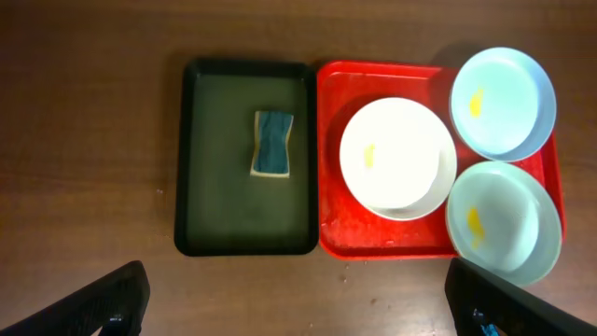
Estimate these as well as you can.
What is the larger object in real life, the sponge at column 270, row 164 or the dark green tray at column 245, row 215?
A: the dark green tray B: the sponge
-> A
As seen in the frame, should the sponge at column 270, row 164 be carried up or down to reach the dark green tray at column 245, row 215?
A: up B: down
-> B
